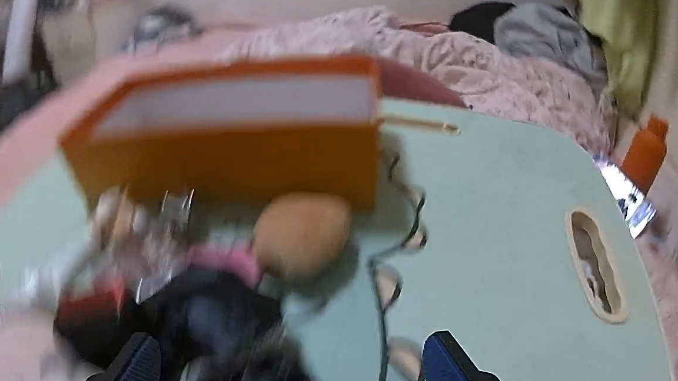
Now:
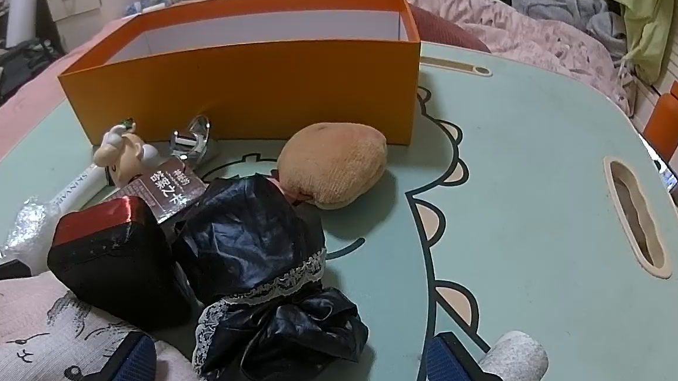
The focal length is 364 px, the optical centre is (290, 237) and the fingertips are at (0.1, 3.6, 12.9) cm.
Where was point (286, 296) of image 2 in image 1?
[250, 363]
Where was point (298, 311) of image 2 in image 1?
[260, 375]
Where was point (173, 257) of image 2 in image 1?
[156, 332]
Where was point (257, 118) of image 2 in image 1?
[236, 187]
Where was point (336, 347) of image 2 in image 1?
out of view
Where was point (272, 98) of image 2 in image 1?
[248, 171]
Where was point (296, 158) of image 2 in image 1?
[267, 232]
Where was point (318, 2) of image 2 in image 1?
[296, 70]
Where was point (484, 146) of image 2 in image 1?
[449, 206]
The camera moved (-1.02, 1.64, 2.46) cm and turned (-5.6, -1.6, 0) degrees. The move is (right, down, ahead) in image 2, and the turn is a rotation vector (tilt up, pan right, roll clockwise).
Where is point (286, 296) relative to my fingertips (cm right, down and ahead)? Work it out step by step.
Same point in image 1: (250, 363)
Lens distortion: too large to triangulate
Estimated depth ≈ 11.8 cm
Right of the camera = (x - centre x) * depth / focal length = (286 - 290) * 11.8 / 364 = -0.1 cm
Down from the camera = (y - centre y) * depth / focal length = (296 - 237) * 11.8 / 364 = 1.9 cm
Offset = (right, down, depth) - fingertips = (-0.1, 1.9, 11.8) - (0.1, 3.6, 12.9) = (-0.2, -1.7, -1.1) cm
Between the fingers? no
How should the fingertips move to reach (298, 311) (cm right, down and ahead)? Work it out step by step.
Same point in image 1: (260, 375)
Lens distortion: small
Corrected for the turn = (260, 375) rotated by (5.6, 1.6, 0) degrees = (271, 335)
Disparity in x = 271 - 298 = -27 px
Pixels from centre = 271 - 290 = -19 px
Depth = (focal length * move right - pixels from centre * move ahead) / disparity = (364 * (-1.02) - (-19) * 2.46) / (-27) = (-371.28 - (-46.74)) / (-27) = -324.54 / (-27) = 12.0 cm
Right of the camera = (x - centre x) * depth / focal length = (298 - 290) * 12.0 / 364 = 0.3 cm
Down from the camera = (y - centre y) * depth / focal length = (311 - 237) * 12.0 / 364 = 2.4 cm
Offset = (right, down, depth) - fingertips = (0.3, 2.4, 12.0) - (0.1, 3.6, 12.9) = (0.2, -1.2, -0.9) cm
Between the fingers? maybe
